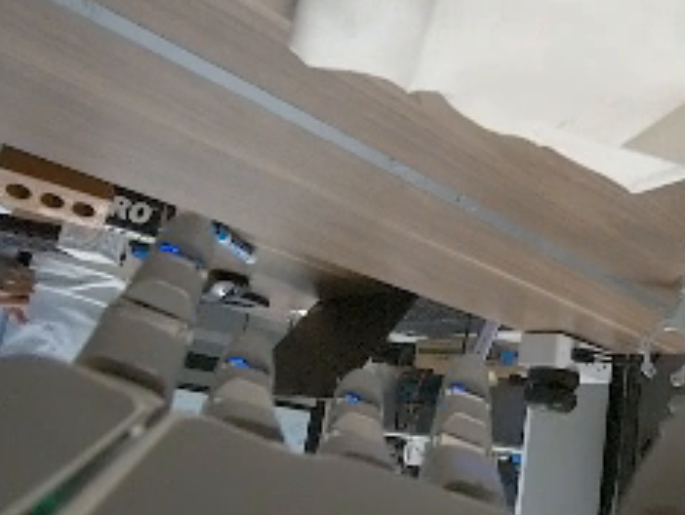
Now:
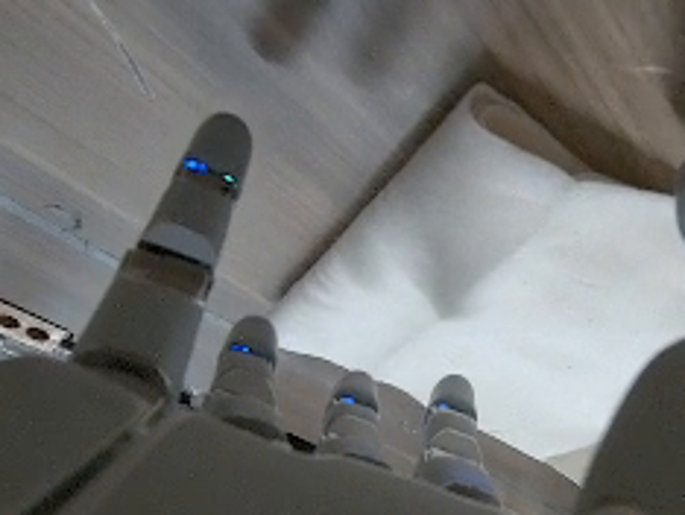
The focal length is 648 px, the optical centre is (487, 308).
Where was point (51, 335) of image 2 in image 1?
[95, 208]
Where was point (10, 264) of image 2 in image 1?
[24, 85]
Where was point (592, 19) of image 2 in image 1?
out of view
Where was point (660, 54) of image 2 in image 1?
out of view
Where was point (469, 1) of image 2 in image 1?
out of view
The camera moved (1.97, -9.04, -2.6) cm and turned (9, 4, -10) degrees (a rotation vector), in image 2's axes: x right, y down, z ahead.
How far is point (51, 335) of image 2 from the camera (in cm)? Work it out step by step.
Match in image 1: (95, 208)
Lens distortion: small, but non-square pixels can throw off triangulation
Depth by eye ≈ 66.6 cm
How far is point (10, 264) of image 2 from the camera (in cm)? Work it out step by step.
Match in image 1: (24, 85)
Lens distortion: small, but non-square pixels can throw off triangulation
Depth by eye ≈ 43.2 cm
